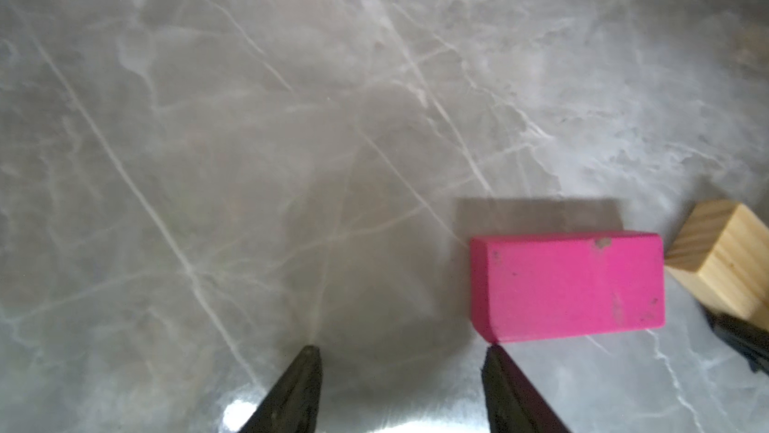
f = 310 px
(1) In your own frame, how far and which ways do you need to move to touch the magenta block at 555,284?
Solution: 4.7 cm to the right, 2.2 cm up and 0.9 cm forward, gripper frame.
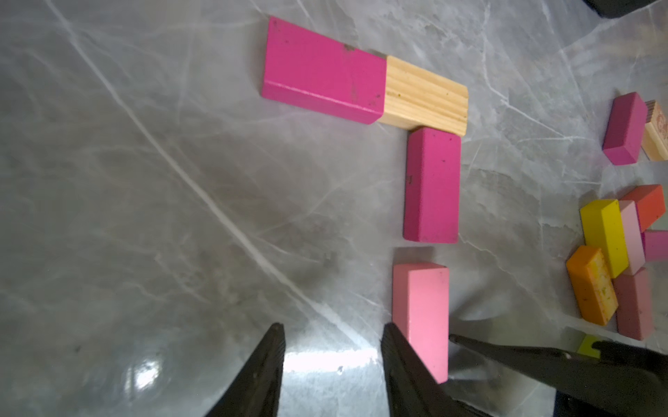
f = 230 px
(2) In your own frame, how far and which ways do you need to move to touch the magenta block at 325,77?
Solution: 0.3 cm to the left, 8.9 cm up and 6.0 cm forward, gripper frame.
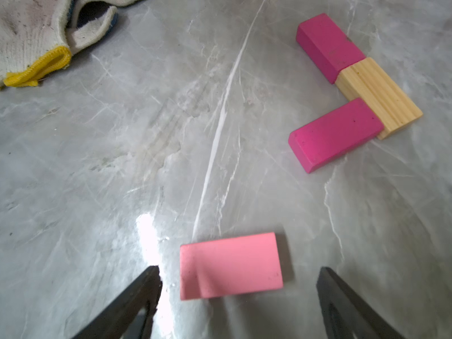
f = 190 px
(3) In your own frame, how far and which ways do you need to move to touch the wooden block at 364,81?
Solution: 9.6 cm to the right, 7.8 cm up and 9.9 cm forward, gripper frame.
